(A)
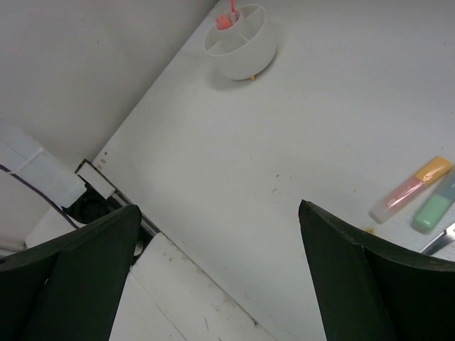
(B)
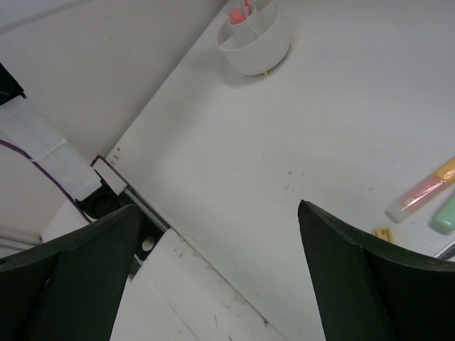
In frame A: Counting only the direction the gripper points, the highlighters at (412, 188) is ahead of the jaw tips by 14.1 cm.
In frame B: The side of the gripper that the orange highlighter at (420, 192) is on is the right.
